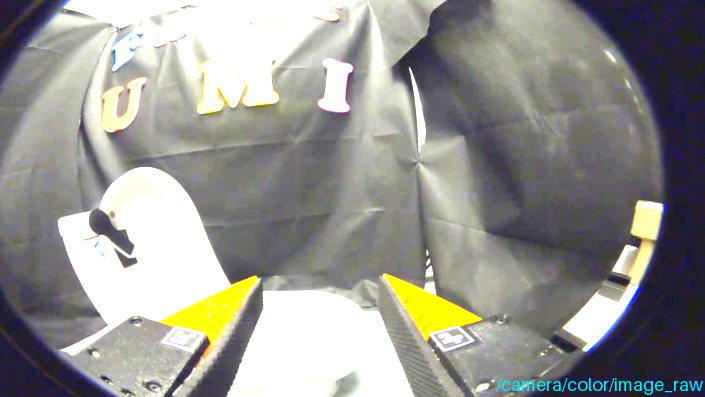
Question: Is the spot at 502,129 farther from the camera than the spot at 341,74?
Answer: no

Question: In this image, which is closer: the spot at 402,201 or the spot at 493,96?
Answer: spot at 493,96

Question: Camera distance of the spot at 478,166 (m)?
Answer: 0.70

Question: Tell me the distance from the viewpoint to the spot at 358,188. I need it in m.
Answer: 1.12

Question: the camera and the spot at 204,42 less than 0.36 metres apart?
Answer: no

